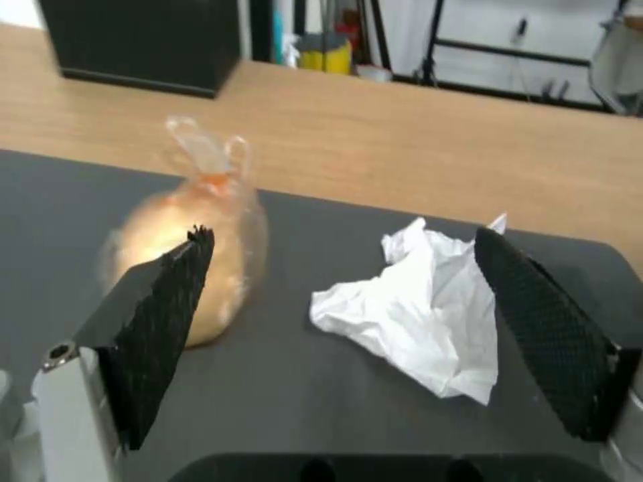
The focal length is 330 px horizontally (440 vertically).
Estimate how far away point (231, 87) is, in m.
0.416
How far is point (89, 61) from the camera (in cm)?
40.2
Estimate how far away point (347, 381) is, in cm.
19.2
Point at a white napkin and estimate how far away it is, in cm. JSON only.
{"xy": [422, 315], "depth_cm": 19.2}
